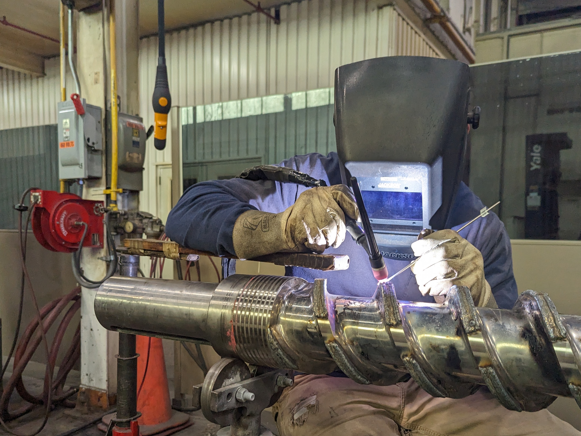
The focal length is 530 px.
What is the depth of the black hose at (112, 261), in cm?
280.0
